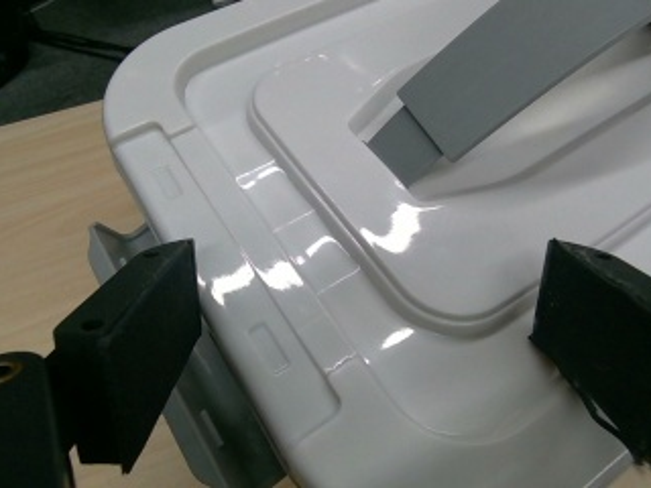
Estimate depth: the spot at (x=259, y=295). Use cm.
10.1 cm or so.
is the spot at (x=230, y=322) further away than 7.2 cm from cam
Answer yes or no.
Yes.
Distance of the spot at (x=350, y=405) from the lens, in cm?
The camera is 9.0 cm from the spot at (x=350, y=405).
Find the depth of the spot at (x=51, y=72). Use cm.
The camera is 133.6 cm from the spot at (x=51, y=72).
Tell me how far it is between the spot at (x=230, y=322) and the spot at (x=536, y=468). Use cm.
About 6.9 cm, straight-line.
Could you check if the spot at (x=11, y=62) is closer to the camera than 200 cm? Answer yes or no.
Yes.
